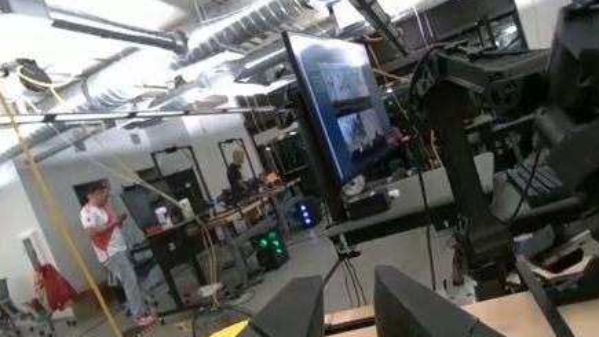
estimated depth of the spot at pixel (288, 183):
516cm
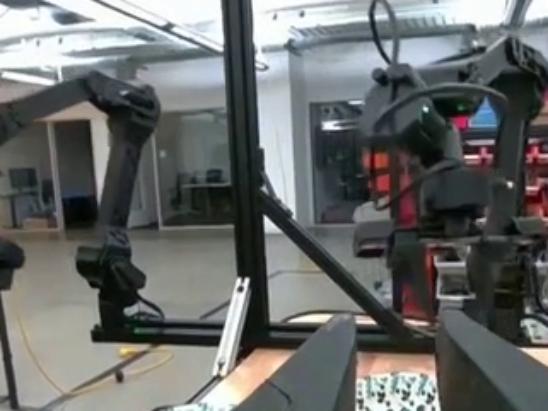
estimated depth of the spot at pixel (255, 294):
85cm
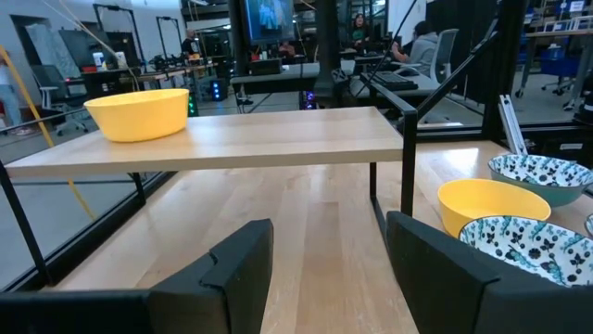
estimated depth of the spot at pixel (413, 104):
107cm
